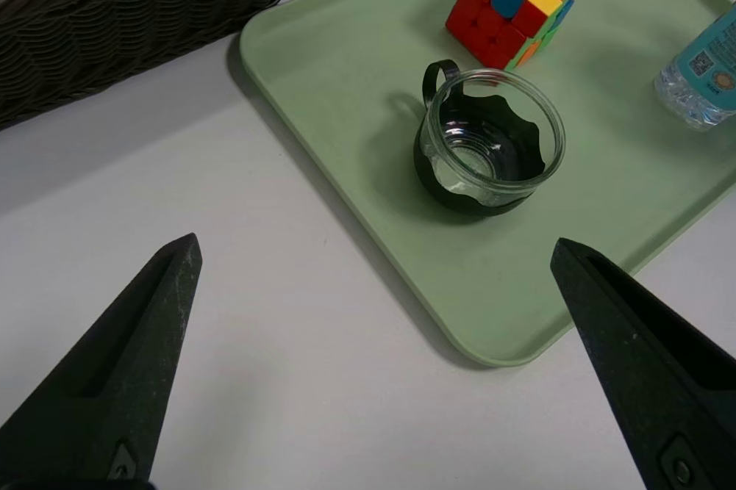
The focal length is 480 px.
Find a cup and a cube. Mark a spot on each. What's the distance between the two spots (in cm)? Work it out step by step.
Cup: pixel (490, 134), depth ≈ 28.5 cm
Cube: pixel (504, 28), depth ≈ 30.1 cm
Gap across the image ≈ 7.5 cm
Depth gap = 30.1 - 28.5 = 1.6 cm
Straight-line distance = √(gap across the image² + depth gap²) = √(7.5² + 1.6²) = 7.7 cm
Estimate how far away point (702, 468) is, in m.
0.07
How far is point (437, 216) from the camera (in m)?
0.28
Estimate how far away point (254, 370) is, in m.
0.24
